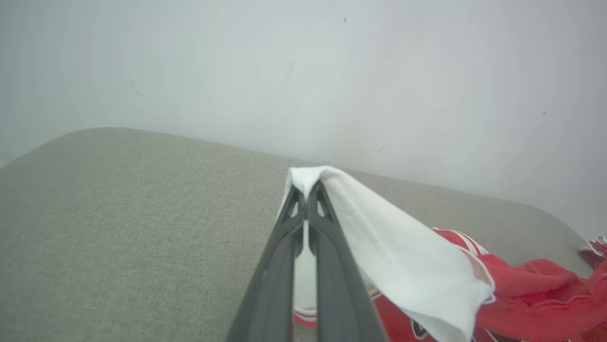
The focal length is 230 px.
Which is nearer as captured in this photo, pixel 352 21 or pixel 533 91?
pixel 352 21

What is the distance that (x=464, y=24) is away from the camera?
1.403 feet

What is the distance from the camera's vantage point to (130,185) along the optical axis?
10.51 inches

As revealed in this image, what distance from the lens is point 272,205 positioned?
0.287 metres

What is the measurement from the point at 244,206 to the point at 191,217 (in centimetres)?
5.9

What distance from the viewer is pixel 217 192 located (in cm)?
28.7

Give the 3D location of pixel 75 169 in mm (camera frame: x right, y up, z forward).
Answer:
(-289, 14, 275)

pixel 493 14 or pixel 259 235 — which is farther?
pixel 493 14

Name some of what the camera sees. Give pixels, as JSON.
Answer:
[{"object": "white cloth", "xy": [393, 252]}]

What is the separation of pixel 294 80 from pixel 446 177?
19.47 inches

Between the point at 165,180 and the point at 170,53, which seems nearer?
the point at 165,180

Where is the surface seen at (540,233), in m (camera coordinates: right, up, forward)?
(0.448, -0.101, 0.403)

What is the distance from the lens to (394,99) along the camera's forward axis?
0.510m

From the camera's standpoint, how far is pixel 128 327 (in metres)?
0.155

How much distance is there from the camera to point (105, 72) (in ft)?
1.476

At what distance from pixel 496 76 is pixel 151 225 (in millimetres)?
697

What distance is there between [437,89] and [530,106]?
25.7 cm

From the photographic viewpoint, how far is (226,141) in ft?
1.803
